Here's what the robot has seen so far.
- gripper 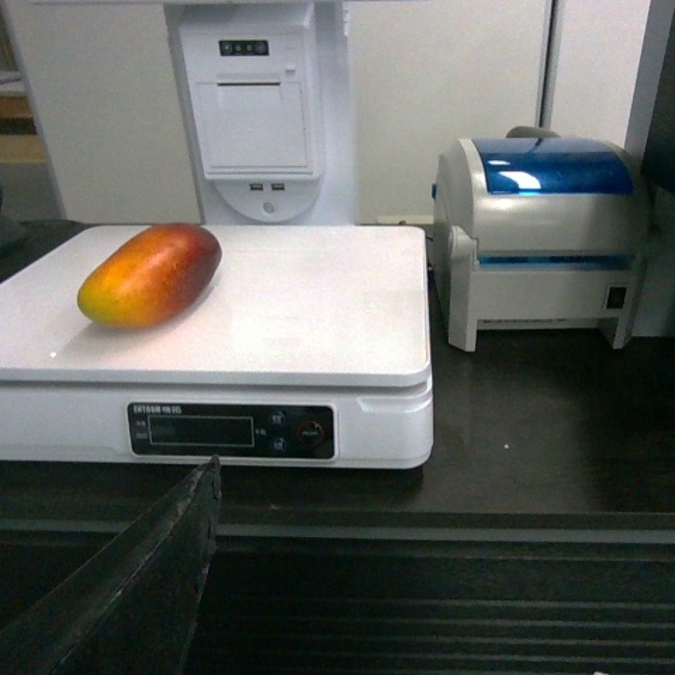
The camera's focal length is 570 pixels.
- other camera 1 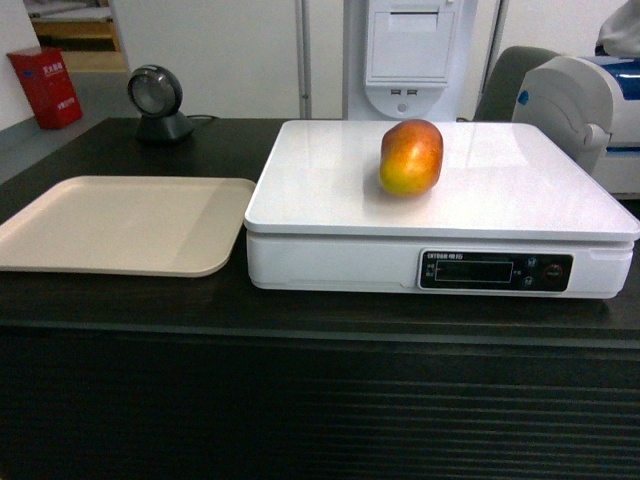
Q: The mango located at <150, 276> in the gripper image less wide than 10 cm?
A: yes
